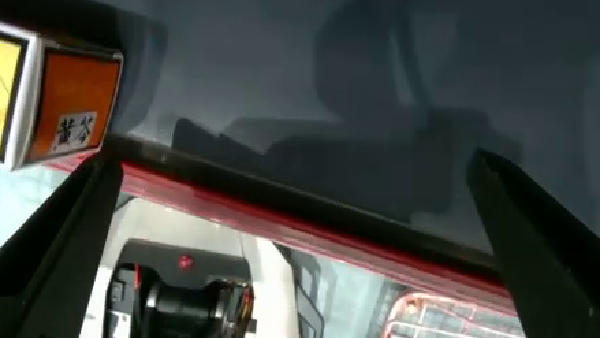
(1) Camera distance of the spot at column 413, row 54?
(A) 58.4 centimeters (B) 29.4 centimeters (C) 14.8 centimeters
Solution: (C)
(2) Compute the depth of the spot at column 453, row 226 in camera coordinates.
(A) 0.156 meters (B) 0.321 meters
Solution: (A)
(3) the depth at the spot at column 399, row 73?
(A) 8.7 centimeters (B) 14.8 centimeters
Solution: (B)
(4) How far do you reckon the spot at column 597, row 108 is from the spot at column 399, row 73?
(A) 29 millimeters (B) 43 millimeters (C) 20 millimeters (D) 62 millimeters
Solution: (D)
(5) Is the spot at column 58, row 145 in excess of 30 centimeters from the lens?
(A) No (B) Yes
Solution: (A)
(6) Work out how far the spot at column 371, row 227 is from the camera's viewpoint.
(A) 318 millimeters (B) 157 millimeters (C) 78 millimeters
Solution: (B)
